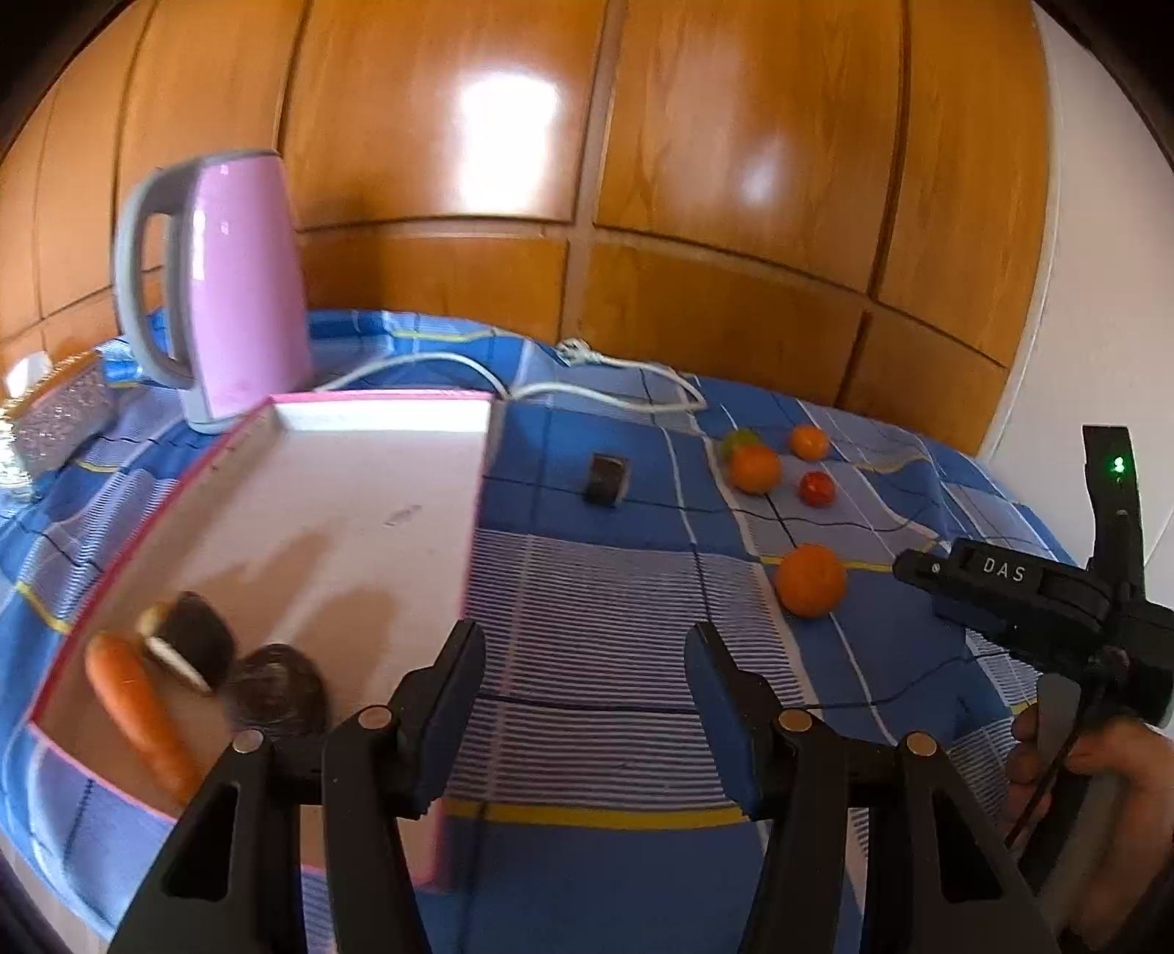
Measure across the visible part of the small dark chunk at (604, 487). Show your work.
True span ≈ 3.3 cm
Opposite edges: (599, 507), (614, 456)
Apparent span = √((614 − 599)² + (507 − 456)²) = 53 px
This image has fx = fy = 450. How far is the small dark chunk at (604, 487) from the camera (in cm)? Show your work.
Depth = focal length × true span / apparent span = 450 × 3.3 / 53 = 28.0 cm
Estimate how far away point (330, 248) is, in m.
0.41
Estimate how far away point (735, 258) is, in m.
0.44
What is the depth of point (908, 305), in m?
0.46
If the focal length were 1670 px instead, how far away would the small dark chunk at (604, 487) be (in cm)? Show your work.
Depth = focal length × true span / apparent span = 1670 × 3.3 / 53 = 104.0 cm
